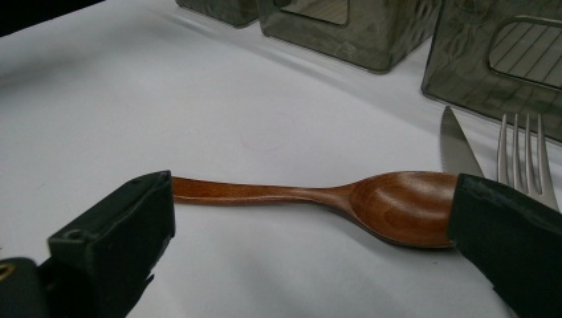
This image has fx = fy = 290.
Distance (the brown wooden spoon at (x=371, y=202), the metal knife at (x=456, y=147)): 7.1 centimetres
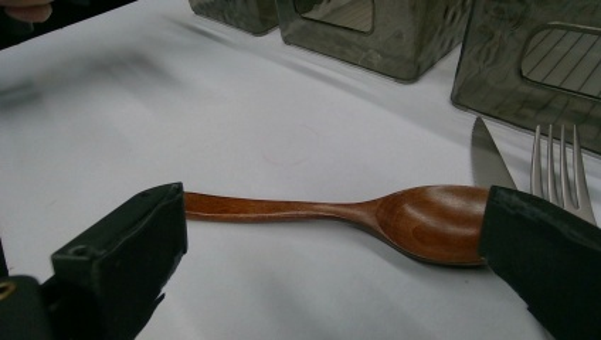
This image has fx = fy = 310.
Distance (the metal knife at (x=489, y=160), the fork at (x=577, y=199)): 4.1 centimetres
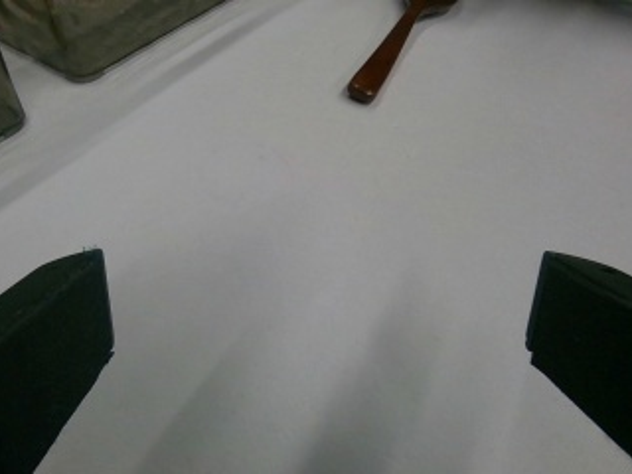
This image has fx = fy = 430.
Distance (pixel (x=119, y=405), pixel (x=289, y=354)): 5.3 centimetres
